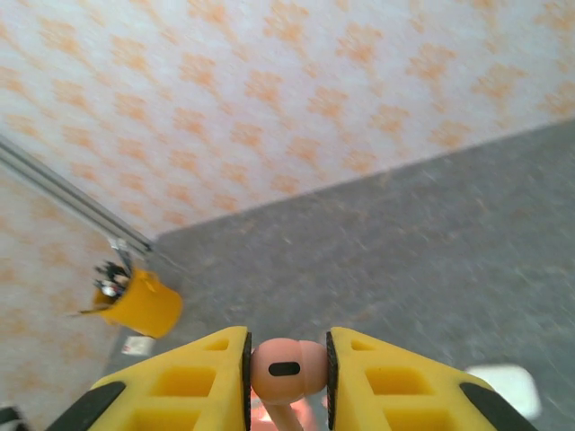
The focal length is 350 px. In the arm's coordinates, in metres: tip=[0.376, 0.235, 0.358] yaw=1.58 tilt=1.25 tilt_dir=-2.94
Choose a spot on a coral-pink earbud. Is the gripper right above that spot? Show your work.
Coral-pink earbud: at (286, 366)
Where the gripper would land: (292, 344)
Error right in the picture ≈ 0.002 m
Error up in the picture ≈ -0.008 m
Picture right, in the arm's axes = (cos(yaw), sin(yaw)) = (cos(1.58), sin(1.58)) = (-0.009, 1.000)
Picture up, in the arm's axes = (-sin(yaw), cos(yaw)) = (-1.000, -0.009)
Move = error right * picture right + error up * picture up = 0.002 * (-0.009, 1.000) + (-0.008) * (-1.000, -0.009) = (0.008, 0.002) m
New position = tip + move = (0.376, 0.235) + (0.008, 0.002) = (0.384, 0.237) m
Length of the move = sqrt(0.008^2 + 0.002^2) = 0.008 m
Lined up (within 0.02 m)? 0.008 < 0.02, so yes
